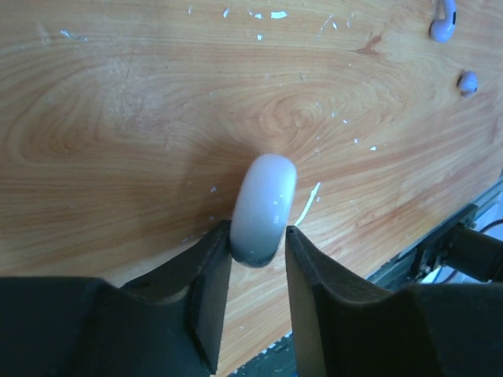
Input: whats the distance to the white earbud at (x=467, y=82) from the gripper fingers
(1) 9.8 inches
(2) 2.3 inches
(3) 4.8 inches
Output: 1
